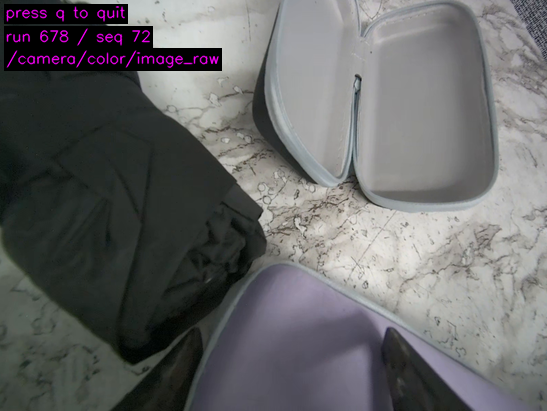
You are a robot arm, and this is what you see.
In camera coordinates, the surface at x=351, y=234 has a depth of 14.8 cm.
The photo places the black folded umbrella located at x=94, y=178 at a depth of 7.6 cm.
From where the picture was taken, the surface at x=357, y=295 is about 13.6 cm away.
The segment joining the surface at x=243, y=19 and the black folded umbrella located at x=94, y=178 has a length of 16.2 cm.
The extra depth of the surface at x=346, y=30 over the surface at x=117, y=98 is 9.3 cm.
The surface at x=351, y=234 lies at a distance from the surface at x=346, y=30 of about 15.9 cm.
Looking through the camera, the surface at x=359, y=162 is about 15.7 cm away.
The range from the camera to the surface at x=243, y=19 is 17.6 cm.
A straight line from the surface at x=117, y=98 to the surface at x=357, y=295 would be 15.0 cm long.
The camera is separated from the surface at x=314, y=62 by 16.2 cm.
